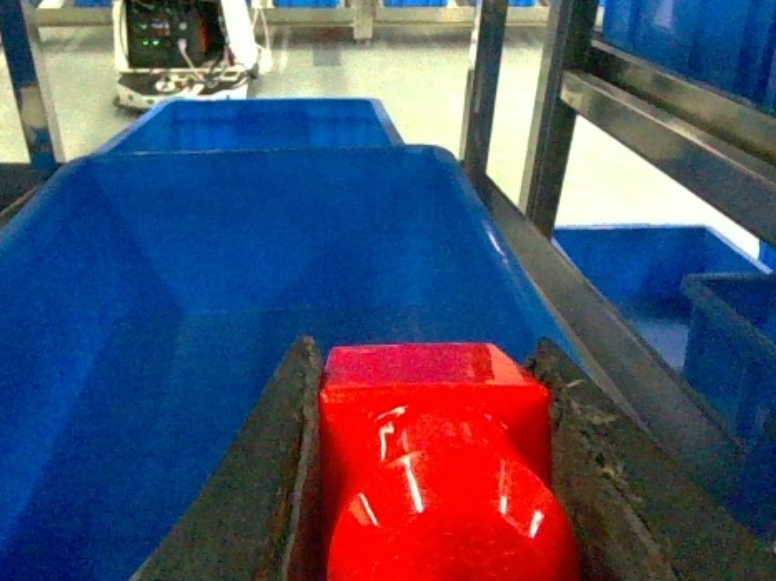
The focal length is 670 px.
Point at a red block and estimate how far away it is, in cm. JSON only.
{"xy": [438, 496], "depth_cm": 7.0}
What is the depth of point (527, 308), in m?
0.370
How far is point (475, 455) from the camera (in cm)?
7.6
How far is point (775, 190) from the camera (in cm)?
53.5
